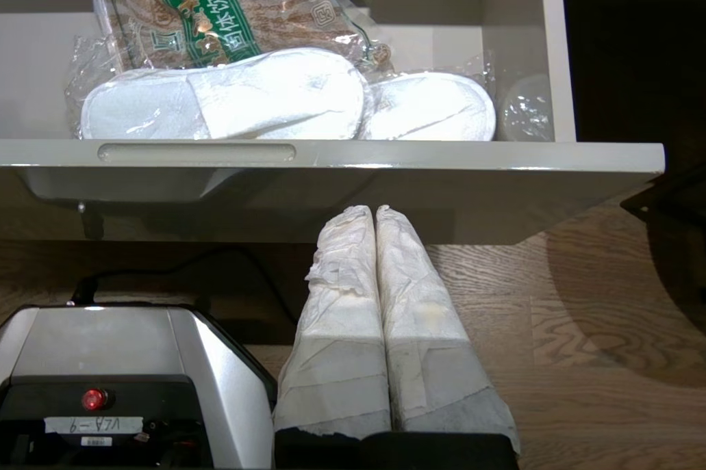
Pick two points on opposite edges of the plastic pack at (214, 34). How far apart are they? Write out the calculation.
True span ≈ 28.7 cm
Endpoints: (104, 34), (372, 36)
Span in the image = √((372 - 104)² + (36 - 34)²) = 268 px
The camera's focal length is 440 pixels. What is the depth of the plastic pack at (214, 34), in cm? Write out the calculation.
Depth = focal length × true span / span in the image = 440 × 28.7 / 268 = 47.1 cm
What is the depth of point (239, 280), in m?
0.84
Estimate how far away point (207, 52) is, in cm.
45.3
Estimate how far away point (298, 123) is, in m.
0.42
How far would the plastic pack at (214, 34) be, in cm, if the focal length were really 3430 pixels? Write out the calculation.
Depth = focal length × true span / span in the image = 3430 × 28.7 / 268 = 367.3 cm
